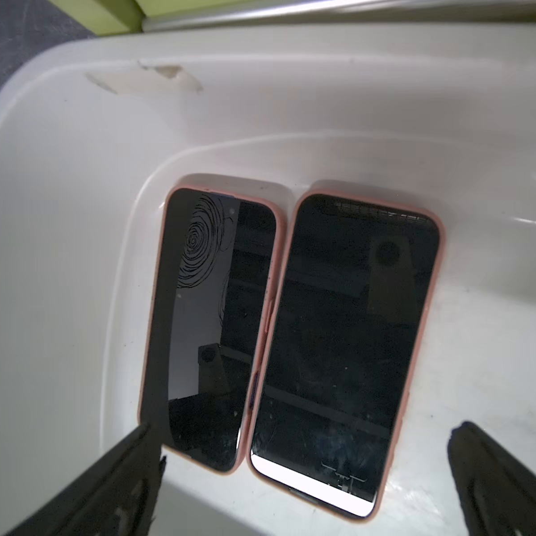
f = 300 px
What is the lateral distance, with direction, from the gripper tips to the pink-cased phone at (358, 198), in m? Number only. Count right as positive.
0.024
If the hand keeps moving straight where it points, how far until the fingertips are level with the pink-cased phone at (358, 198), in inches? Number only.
3.4
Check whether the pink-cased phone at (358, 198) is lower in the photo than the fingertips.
no
